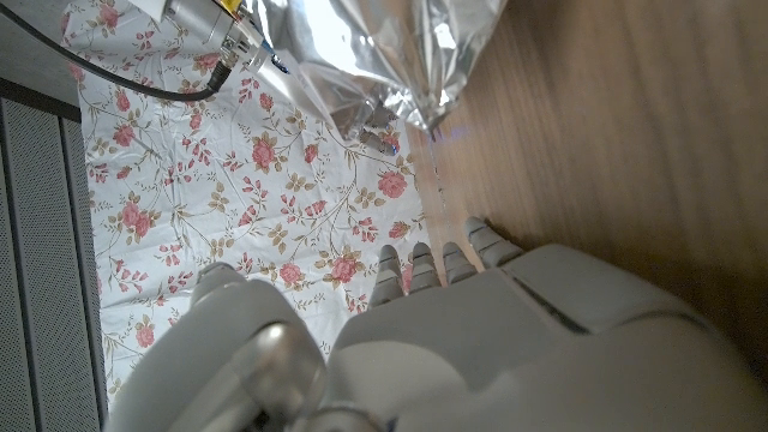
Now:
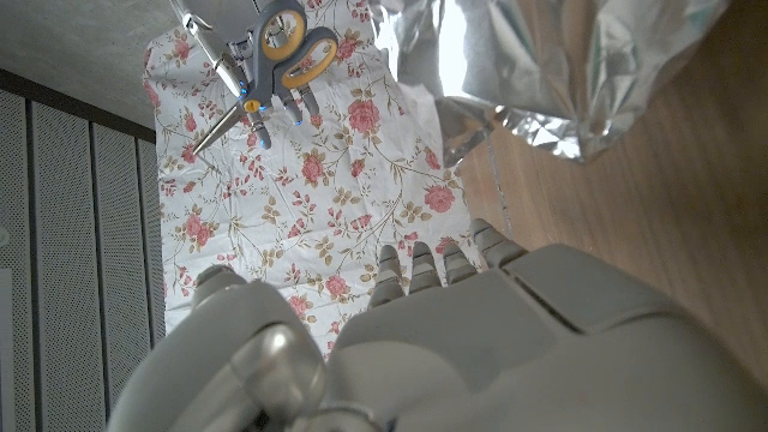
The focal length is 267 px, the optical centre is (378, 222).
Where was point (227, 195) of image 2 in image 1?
[169, 181]
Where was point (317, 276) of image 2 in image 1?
[270, 264]
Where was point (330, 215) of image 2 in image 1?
[283, 202]
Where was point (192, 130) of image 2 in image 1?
[125, 109]
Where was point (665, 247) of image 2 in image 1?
[528, 214]
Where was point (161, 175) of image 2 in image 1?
[89, 160]
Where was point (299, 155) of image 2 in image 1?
[248, 139]
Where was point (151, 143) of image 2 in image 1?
[78, 124]
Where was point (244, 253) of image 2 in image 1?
[190, 243]
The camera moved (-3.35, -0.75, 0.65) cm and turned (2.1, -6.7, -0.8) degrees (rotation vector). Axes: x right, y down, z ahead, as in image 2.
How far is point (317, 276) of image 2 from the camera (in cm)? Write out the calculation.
In image 1: (270, 264)
Lens distortion: small
With the camera's turn undone = (270, 264) rotated by (-2.1, 6.7, 0.8) degrees = (304, 271)
Parallax in x = 304 - 317 = -13 px
Pixels from centre = 304 - 378 = -74 px
Depth = (focal length * move right - pixels from centre * move ahead) / parallax = (267 * (-3.35) - (-74) * 0.65) / (-13) = (-894.45 - (-48.1)) / (-13) = -846.35 / (-13) = 65.1 cm
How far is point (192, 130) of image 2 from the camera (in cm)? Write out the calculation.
In image 1: (125, 109)
Lens distortion: small, but non-square pixels can throw off triangulation
Estimated depth ~ 81.3 cm
